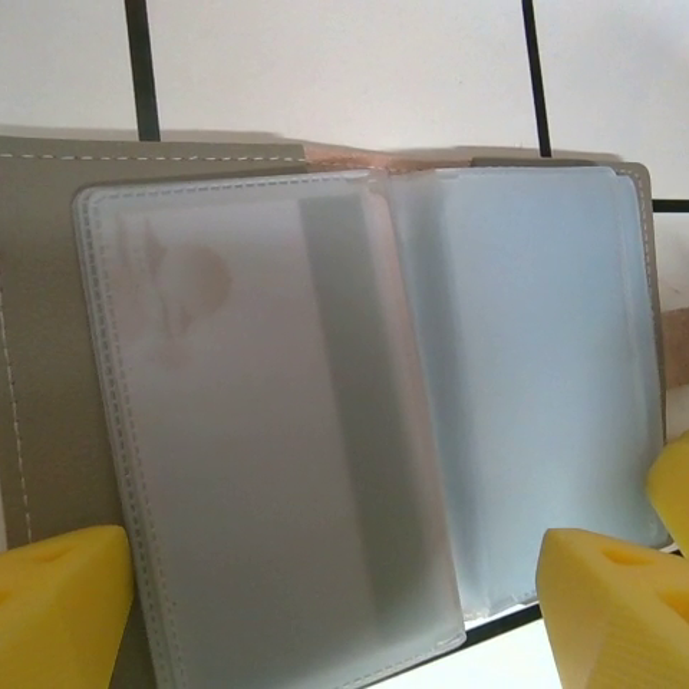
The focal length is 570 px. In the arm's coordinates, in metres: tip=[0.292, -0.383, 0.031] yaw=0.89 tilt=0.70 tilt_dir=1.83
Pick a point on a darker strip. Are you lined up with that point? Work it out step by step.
Darker strip: pixel (338, 388)
Spot straight below the gripper: (312, 541)
Offset right in the picture ≈ 0.005 m
Offset up in the picture ≈ 0.027 m
Picture right, in the arm's axes = (cos(yaw), sin(yaw)) = (cos(0.89), sin(0.89)) = (0.629, 0.777)
Picture up, in the arm's axes = (-sin(yaw), cos(yaw)) = (-0.777, 0.629)
Move = offset right · picture right + offset up · picture up = 0.005 · (0.629, 0.777) + 0.027 · (-0.777, 0.629) = (-0.018, 0.021) m
Goal = tip + move = (0.292, -0.383) + (-0.018, 0.021) = (0.274, -0.362) m
Length of the move = √((-0.018)² + 0.021²) = 0.028 m
Lined up (within 0.02 m)? 0.028 ≥ 0.02, so no
